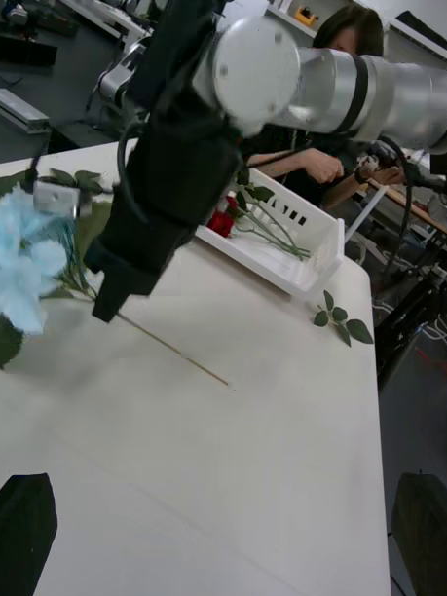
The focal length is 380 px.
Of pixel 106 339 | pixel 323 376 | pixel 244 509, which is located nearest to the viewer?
pixel 244 509

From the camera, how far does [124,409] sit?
1.276 feet

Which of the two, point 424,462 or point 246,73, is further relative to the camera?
point 424,462

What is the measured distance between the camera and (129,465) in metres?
0.348

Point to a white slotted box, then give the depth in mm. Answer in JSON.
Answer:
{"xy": [304, 244], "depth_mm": 903}

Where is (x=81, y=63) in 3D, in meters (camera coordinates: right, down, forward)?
(-1.517, -2.506, 4.034)

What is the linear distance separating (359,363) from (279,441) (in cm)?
28.7

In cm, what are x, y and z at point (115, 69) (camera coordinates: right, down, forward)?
(-56.0, -118.5, 195.8)

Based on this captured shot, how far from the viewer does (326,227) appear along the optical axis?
2.852ft

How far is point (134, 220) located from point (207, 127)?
9.0 centimetres

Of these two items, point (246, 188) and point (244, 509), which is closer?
point (244, 509)

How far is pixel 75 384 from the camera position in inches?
15.14

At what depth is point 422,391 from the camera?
219.9 cm

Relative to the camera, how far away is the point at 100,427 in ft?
1.191

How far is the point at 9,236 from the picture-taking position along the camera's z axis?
12.08 inches

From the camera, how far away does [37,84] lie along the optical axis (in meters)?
3.069

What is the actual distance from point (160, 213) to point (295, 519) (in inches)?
12.91

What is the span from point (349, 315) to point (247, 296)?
0.260 m
